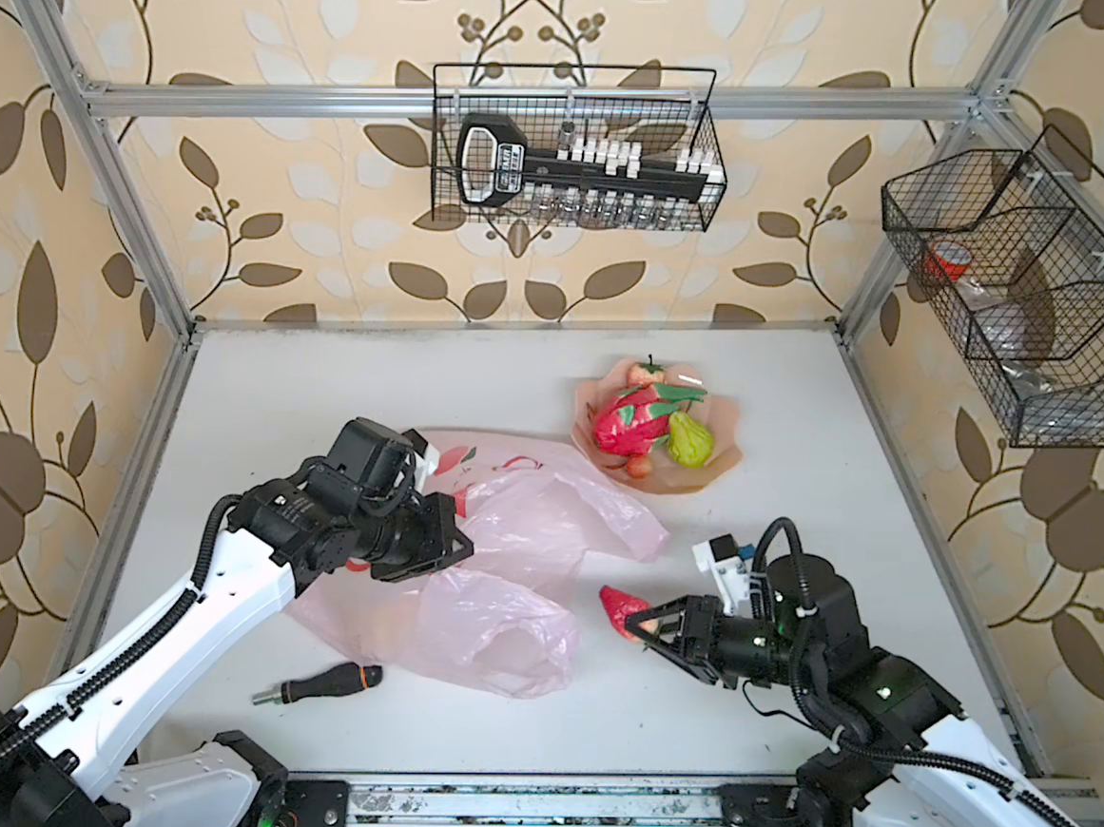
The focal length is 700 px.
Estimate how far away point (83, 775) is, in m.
0.40
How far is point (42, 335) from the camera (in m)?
0.89
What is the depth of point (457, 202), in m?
0.92
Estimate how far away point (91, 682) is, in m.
0.42
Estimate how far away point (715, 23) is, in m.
0.87
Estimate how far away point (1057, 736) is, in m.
0.81
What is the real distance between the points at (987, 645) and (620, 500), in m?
0.55
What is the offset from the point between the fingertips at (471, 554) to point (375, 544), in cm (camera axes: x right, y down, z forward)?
-8.6, -3.8, -12.8
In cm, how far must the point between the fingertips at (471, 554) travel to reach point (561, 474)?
16.1
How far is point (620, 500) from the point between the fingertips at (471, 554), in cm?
20.6
